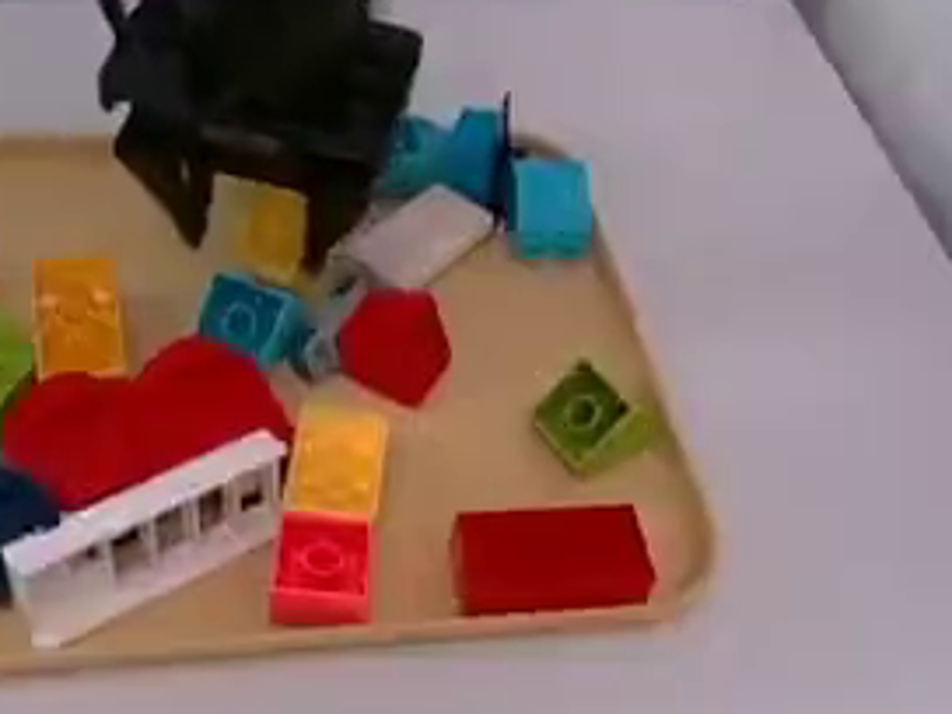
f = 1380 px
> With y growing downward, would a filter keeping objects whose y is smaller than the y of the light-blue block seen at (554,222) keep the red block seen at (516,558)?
No.
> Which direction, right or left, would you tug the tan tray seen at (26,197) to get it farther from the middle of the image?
Left.
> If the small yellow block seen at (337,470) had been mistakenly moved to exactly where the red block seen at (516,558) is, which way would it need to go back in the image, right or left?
Left.
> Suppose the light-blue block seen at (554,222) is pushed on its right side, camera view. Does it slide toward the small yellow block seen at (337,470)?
Yes.
